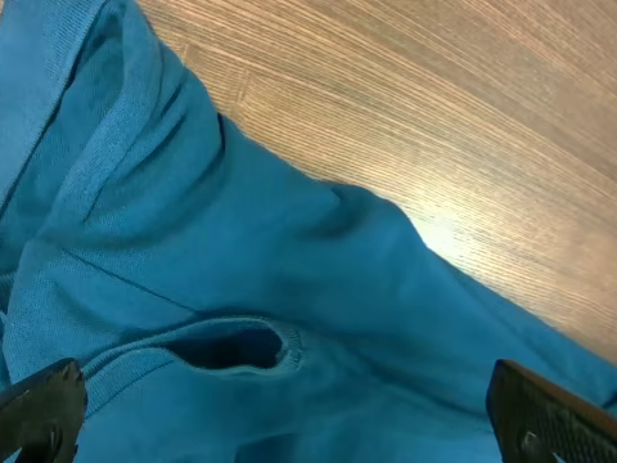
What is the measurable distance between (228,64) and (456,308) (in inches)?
8.71

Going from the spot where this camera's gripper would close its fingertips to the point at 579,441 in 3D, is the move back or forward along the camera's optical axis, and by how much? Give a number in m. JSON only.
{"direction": "back", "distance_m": 0.026}

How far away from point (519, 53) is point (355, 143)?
16.3 centimetres

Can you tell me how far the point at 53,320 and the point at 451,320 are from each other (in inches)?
9.80

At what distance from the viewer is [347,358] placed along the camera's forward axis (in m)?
0.268

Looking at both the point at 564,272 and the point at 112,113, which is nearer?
the point at 112,113

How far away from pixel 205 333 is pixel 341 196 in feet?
0.375

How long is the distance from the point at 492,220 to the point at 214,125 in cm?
24.3

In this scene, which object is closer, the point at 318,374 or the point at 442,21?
the point at 318,374

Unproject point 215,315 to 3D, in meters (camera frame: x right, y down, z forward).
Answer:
(-0.050, 0.045, 0.221)

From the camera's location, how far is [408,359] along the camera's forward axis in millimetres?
295

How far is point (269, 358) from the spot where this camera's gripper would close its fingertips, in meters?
0.145

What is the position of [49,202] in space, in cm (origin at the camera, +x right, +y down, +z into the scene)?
(-12.7, -1.4, 19.8)

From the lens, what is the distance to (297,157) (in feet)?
0.861

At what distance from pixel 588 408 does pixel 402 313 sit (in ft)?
0.691

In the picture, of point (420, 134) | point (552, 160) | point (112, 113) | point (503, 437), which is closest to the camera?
point (503, 437)

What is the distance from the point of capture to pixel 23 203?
7.71 inches

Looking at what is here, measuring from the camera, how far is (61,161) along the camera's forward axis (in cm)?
19.6

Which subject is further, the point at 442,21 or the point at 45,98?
the point at 442,21

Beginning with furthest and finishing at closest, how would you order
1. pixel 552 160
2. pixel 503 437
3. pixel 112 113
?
pixel 552 160
pixel 112 113
pixel 503 437

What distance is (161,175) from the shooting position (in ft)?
0.643

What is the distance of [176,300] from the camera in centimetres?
20.8

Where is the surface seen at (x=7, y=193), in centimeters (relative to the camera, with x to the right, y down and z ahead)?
(-14.2, -1.8, 18.9)

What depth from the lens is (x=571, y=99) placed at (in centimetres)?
36.2

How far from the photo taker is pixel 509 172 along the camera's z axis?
0.344 meters

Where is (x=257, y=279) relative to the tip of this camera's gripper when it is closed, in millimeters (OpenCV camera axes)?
(-23, -7, 138)

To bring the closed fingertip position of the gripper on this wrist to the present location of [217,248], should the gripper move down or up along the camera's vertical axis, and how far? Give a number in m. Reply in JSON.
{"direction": "up", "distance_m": 0.025}
